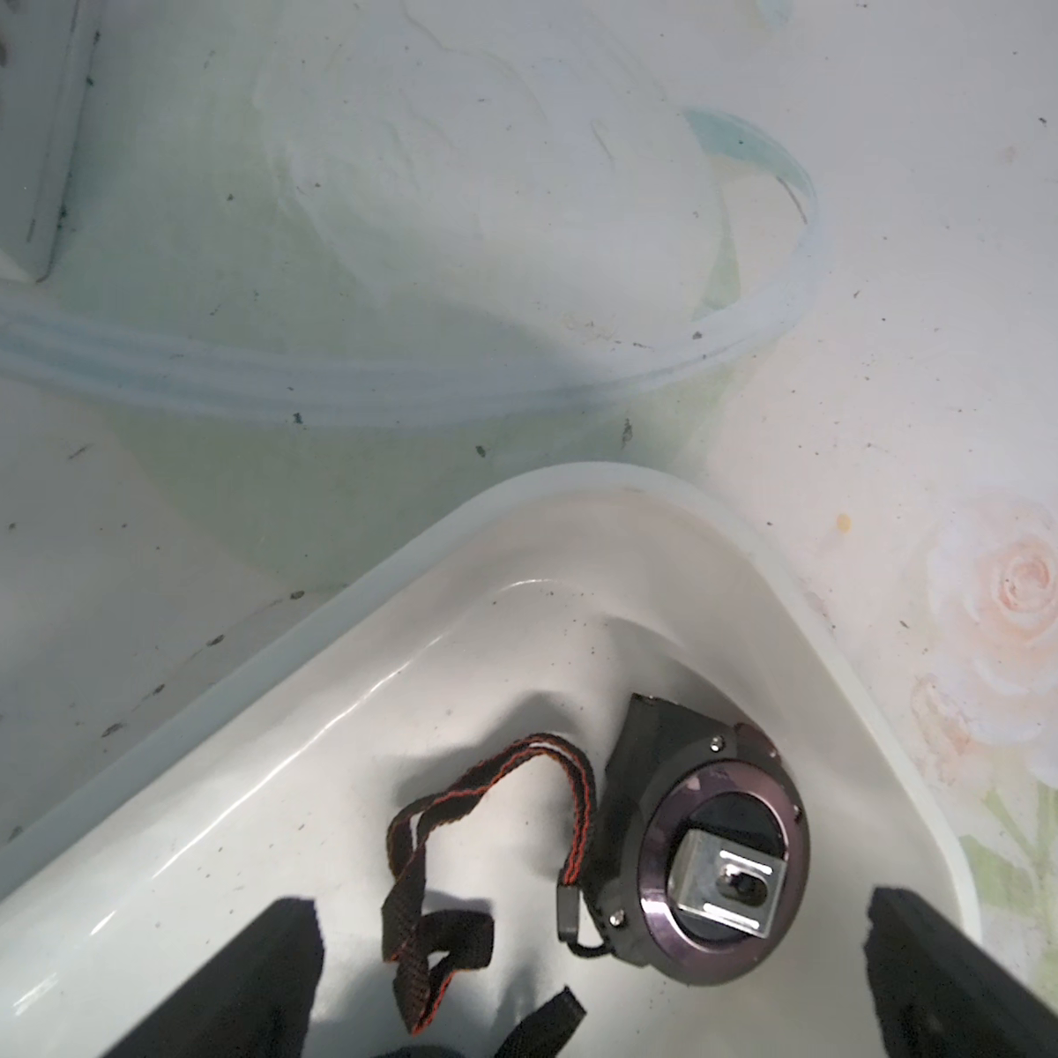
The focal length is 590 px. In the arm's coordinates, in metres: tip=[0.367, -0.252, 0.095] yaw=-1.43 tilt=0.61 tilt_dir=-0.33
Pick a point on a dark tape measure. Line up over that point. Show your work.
Dark tape measure: pixel (697, 844)
Going straight down, the gripper lands at: (510, 777)
Error right in the image ≈ 0.043 m
Error up in the image ≈ -0.011 m
Image right, in the arm's axes = (cos(yaw), sin(yaw)) = (cos(-1.43), sin(-1.43)) = (0.140, -0.990)
Image up, in the arm's axes = (-sin(yaw), cos(yaw)) = (0.990, 0.140)
Move = error right · image right + error up · image up = 0.043 · (0.140, -0.990) + (-0.011) · (0.990, 0.140) = (-0.005, -0.044) m
New position = tip + move = (0.367, -0.252) + (-0.005, -0.044) = (0.362, -0.296) m
Distance to move = √((-0.005)² + (-0.044)²) = 0.044 m
Lined up before the move (within 0.02 m)? 0.044 ≥ 0.02, so no
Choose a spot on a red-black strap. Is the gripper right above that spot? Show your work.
Red-black strap: pixel (583, 796)
Going straight down, the gripper lands at: (510, 777)
Error right in the image ≈ 0.018 m
Error up in the image ≈ -0.003 m
Image right, in the arm's axes = (cos(yaw), sin(yaw)) = (cos(-1.43), sin(-1.43)) = (0.140, -0.990)
Image up, in the arm's axes = (-sin(yaw), cos(yaw)) = (0.990, 0.140)
Move = error right · image right + error up · image up = 0.018 · (0.140, -0.990) + (-0.003) · (0.990, 0.140) = (0.000, -0.018) m
New position = tip + move = (0.367, -0.252) + (0.000, -0.018) = (0.367, -0.270) m
Distance to move = √(0.000² + (-0.018)²) = 0.018 m
Lined up (within 0.02 m)? 0.018 < 0.02, so yes
